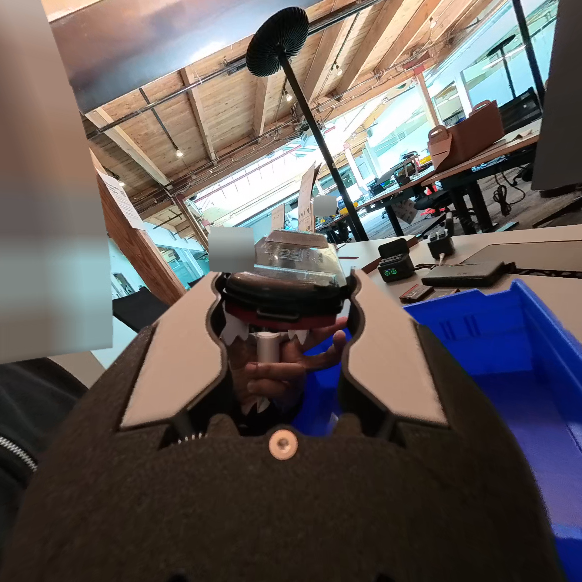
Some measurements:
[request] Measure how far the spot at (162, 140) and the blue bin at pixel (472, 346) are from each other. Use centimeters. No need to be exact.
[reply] 564 centimeters
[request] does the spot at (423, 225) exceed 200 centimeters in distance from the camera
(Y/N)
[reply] Y
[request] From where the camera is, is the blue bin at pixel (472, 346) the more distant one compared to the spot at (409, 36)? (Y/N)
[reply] N
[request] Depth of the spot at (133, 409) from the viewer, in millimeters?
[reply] 63 millimeters
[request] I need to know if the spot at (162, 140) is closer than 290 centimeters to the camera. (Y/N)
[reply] N
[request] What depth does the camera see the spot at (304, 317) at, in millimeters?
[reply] 115 millimeters
